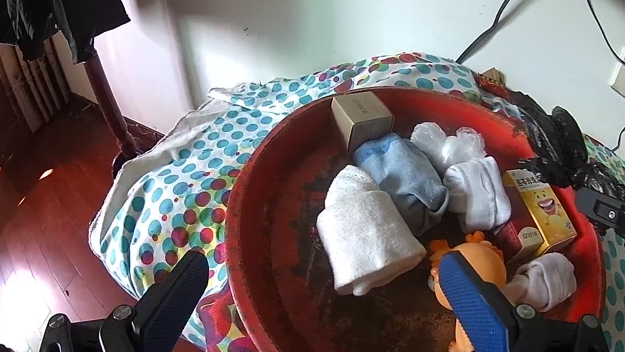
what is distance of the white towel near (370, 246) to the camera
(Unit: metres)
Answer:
0.148 m
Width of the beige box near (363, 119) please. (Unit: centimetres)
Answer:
4.8 cm
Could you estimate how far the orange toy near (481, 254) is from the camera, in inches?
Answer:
5.7 in
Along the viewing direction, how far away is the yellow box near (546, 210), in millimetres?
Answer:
186 mm
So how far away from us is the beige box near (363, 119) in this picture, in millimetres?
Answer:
230 mm
